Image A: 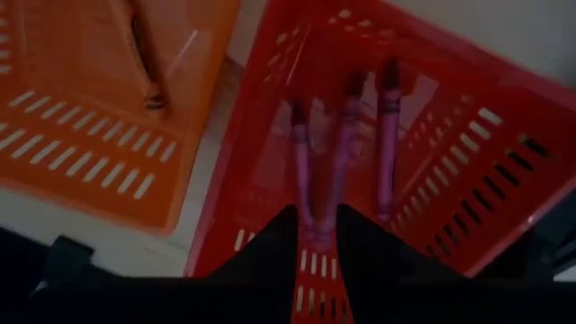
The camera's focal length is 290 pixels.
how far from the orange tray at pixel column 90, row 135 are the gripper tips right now Something like 4.6 inches.
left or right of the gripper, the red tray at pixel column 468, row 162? Confirmed: right.
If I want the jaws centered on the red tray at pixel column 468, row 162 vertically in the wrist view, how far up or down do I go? 0.3 inches up.
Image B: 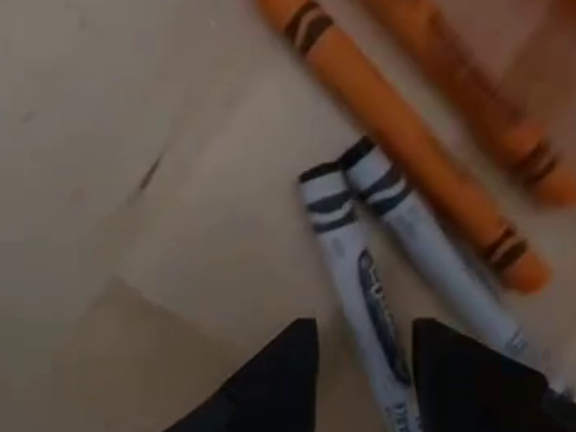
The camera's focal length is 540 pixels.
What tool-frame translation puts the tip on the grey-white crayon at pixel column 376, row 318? 0.0 inches to the right, 0.3 inches up and 0.1 inches back from the fingertips.
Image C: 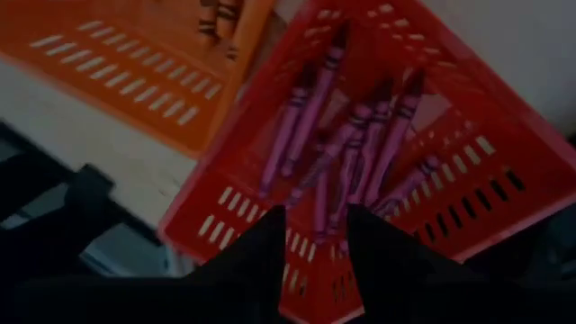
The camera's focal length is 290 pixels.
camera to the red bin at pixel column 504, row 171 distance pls 5.1 inches, roughly.
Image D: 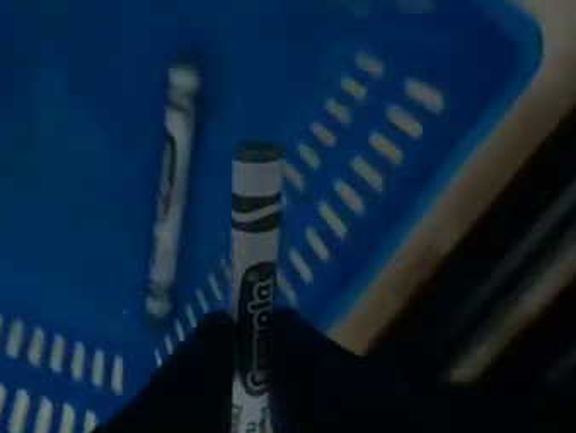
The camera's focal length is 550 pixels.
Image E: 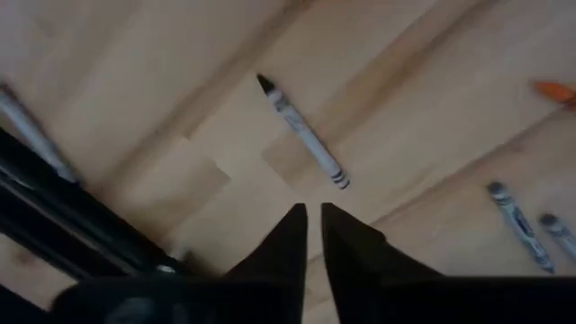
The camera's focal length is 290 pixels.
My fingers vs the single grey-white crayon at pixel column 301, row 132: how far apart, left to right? From here, 0.1 inches to the left.
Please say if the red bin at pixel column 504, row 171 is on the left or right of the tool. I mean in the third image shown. Right!
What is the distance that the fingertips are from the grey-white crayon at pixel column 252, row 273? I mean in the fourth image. It measures 0.6 inches.
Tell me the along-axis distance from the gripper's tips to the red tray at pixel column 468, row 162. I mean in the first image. 1.4 inches.
